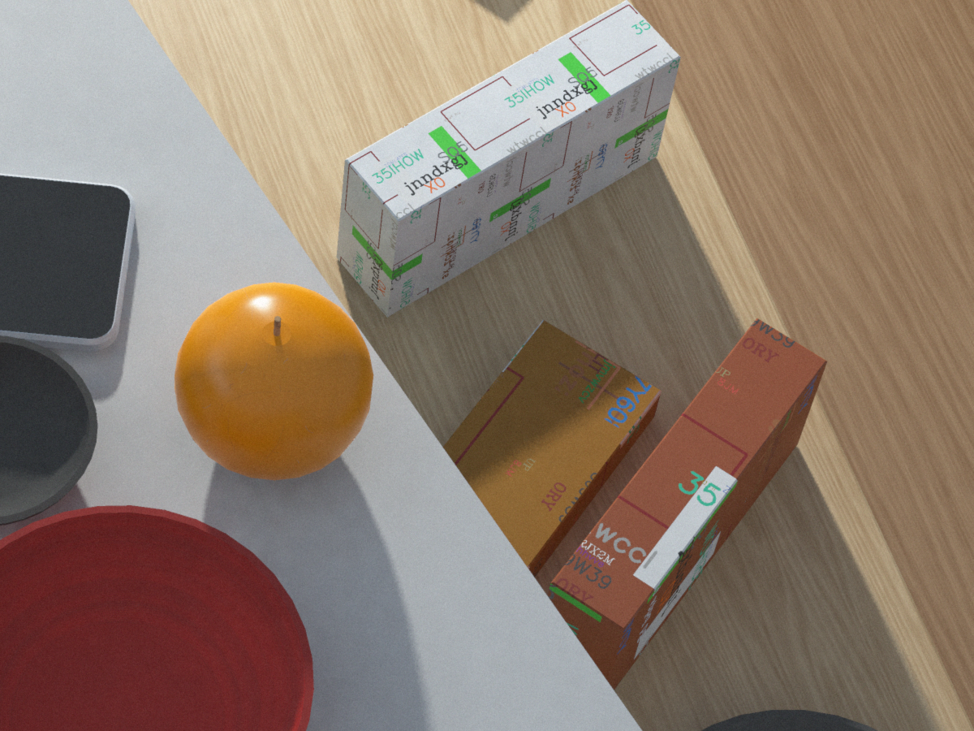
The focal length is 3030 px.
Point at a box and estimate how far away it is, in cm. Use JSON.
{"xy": [505, 157], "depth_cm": 143.4}
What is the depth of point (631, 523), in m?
1.345
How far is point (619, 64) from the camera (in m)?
1.469
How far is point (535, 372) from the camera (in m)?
1.444
